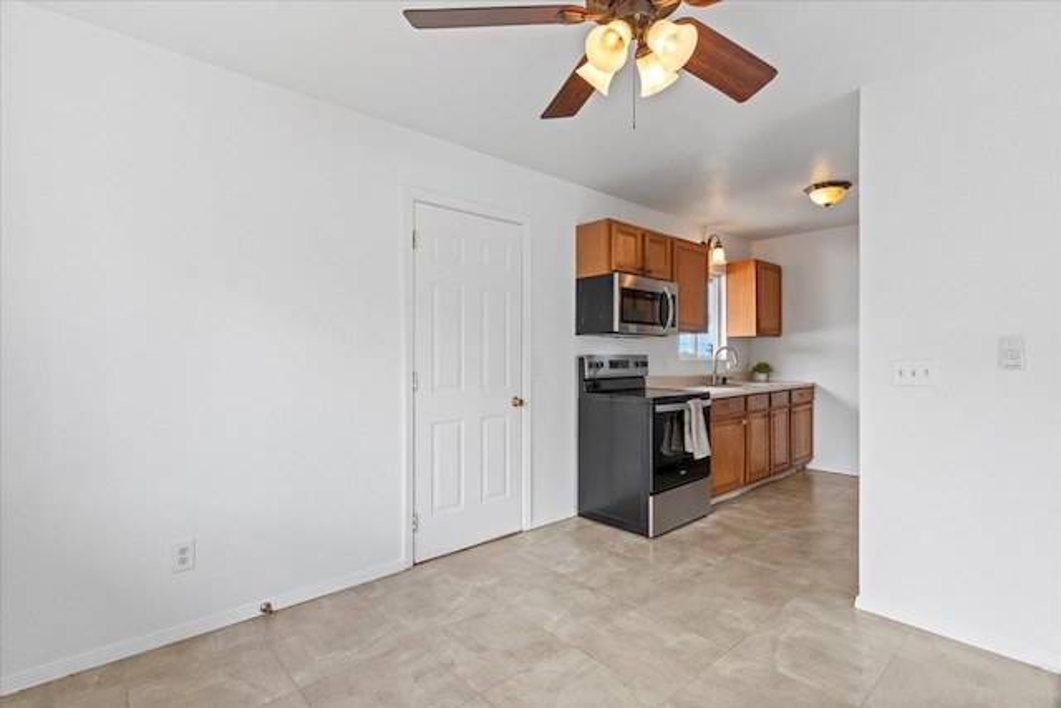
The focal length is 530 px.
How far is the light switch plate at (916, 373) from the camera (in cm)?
231.2
